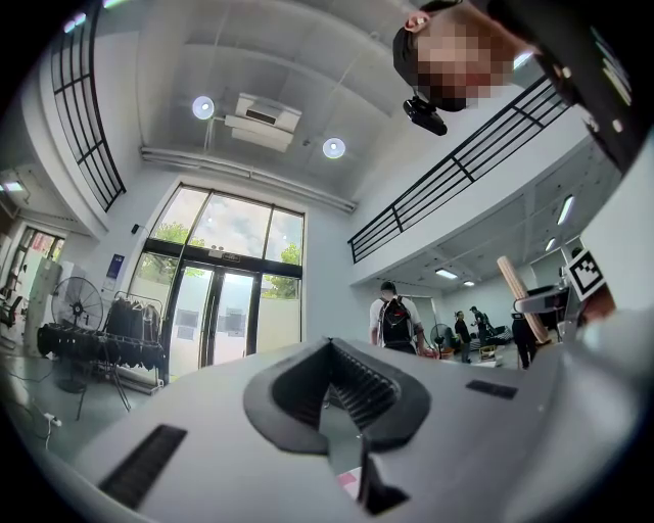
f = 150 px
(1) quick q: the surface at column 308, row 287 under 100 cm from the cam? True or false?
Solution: false
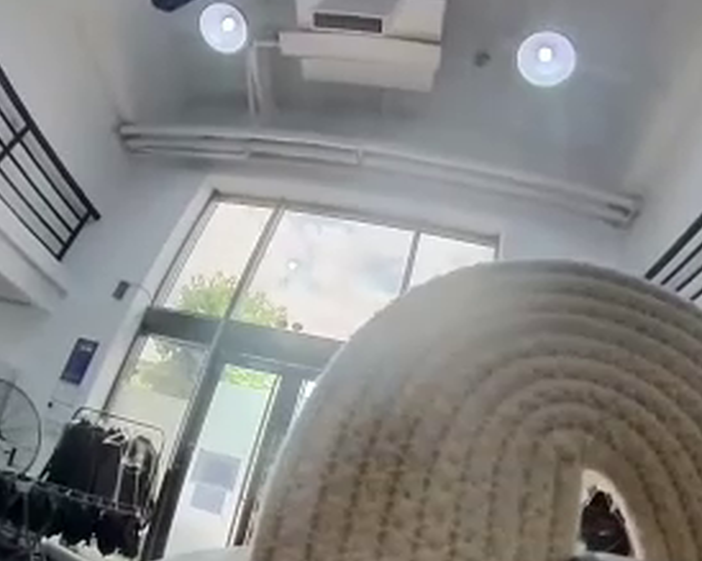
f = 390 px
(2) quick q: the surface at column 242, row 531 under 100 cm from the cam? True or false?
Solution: false
